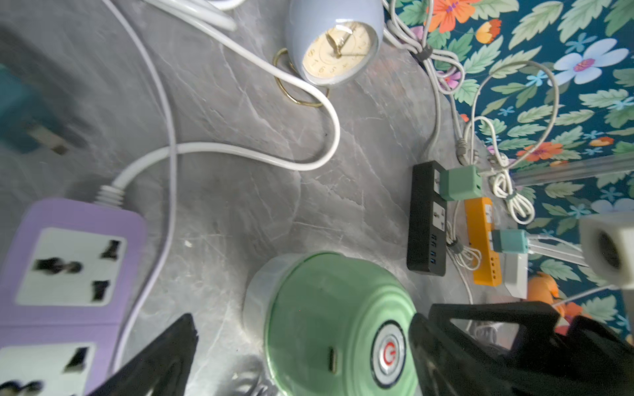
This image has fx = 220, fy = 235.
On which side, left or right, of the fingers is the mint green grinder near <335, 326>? right
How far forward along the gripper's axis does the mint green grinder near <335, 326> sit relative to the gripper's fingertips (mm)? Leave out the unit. 7
